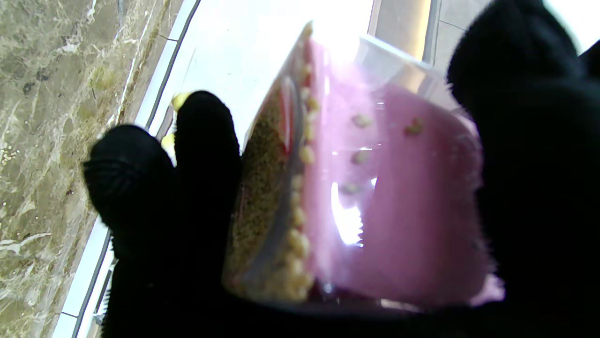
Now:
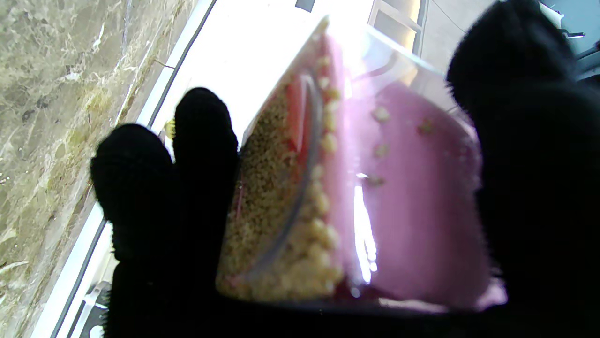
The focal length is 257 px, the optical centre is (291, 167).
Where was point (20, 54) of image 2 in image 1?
[11, 23]
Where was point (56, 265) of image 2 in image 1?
[80, 238]
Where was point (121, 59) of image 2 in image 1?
[119, 30]
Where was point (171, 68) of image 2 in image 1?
[174, 41]
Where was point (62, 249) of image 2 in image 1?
[84, 223]
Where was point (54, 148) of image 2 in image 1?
[61, 123]
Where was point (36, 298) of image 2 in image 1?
[64, 268]
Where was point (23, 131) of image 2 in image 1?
[26, 104]
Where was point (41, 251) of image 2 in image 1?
[63, 224]
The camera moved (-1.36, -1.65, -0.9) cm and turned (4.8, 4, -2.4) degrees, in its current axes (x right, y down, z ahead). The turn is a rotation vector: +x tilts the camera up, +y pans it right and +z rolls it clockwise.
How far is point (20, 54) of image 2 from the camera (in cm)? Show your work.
Match in image 1: (11, 23)
Lens distortion: too large to triangulate
Depth ≈ 18.8 cm
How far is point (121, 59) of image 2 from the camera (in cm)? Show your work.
Match in image 1: (119, 30)
Lens distortion: small
Without the rotation = (119, 30) rotated by (-4.8, -4, 2.4) degrees = (105, 43)
Shift in x = 105 − 121 = -16 px
Pixels from centre = 105 − 291 = -186 px
Depth = (focal length × move right − pixels from centre × move ahead) / shift = (257 × (-1.36) − (-186) × (-0.9)) / (-16) = (-349.52 − 167.4) / (-16) = -516.92 / (-16) = 32.3 cm
